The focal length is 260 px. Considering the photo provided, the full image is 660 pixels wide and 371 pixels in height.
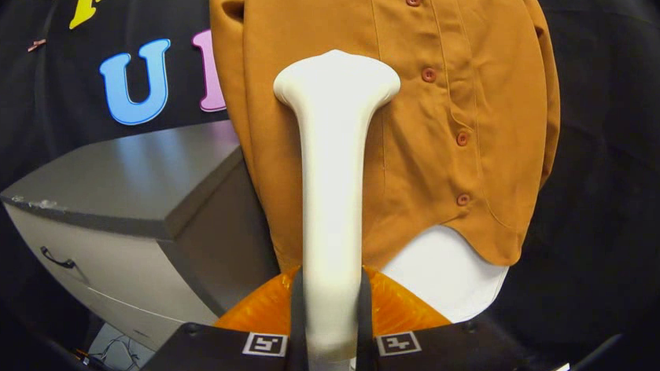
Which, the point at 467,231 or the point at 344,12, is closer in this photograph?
the point at 344,12

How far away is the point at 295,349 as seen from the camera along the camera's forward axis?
72mm

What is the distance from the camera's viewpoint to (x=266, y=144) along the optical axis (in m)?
0.248

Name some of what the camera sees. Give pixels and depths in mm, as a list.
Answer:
- mustard-brown buttoned shirt (408, 97): 244 mm
- grey cabinet (139, 199): 135 mm
- white garment steamer (332, 183): 138 mm

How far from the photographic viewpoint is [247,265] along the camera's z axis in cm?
23.1

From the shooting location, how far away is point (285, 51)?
220 mm

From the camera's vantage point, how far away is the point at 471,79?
0.234m

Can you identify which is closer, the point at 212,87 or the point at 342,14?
the point at 342,14

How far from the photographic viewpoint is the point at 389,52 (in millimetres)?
224

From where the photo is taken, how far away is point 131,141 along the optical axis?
1.154 ft

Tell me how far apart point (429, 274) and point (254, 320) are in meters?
0.330

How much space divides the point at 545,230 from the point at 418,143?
656mm

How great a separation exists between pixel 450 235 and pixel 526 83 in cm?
25.6

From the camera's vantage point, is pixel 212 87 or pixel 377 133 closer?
pixel 377 133

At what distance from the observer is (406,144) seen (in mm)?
265

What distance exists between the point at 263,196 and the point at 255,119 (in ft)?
0.310

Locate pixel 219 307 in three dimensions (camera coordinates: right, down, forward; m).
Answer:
(-0.081, 0.106, 0.158)

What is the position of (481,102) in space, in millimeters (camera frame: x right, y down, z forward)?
(176, -106, 245)
